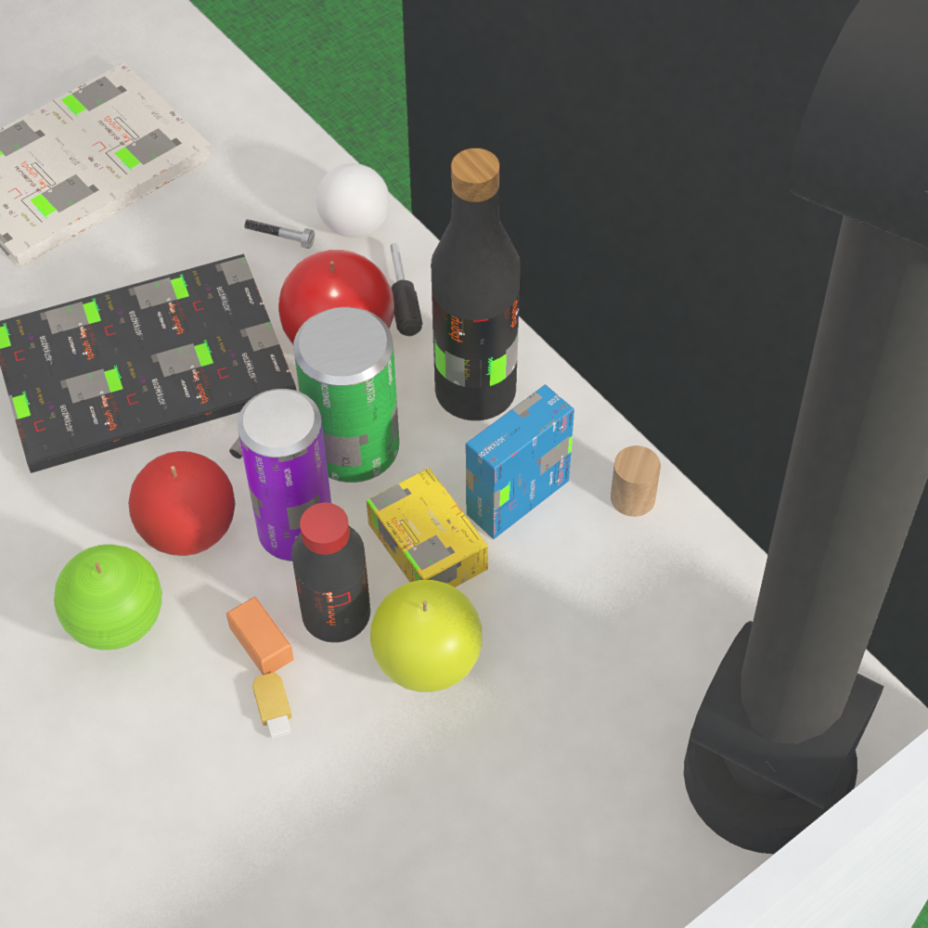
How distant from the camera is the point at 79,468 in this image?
4.114 ft

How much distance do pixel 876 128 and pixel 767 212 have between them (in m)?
1.08

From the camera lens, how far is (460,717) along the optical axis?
1.14 m

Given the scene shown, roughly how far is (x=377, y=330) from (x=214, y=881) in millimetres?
367

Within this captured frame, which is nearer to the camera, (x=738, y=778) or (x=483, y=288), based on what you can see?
(x=738, y=778)

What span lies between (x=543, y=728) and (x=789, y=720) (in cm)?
20.8

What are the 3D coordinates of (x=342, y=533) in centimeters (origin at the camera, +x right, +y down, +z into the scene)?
(-7.5, 4.3, 109.0)

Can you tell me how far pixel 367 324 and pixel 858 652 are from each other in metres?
0.42

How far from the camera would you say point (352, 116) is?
8.610ft

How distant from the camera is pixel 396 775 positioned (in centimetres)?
111.9

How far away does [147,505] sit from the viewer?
45.95 inches

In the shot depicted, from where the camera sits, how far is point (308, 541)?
1090 millimetres

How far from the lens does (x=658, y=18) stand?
1.62 meters

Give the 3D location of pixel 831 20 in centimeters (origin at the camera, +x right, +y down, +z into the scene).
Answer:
(29.7, -35.8, 142.4)

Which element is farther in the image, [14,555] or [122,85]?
[122,85]

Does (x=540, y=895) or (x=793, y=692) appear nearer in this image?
(x=793, y=692)

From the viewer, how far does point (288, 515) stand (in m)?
1.16
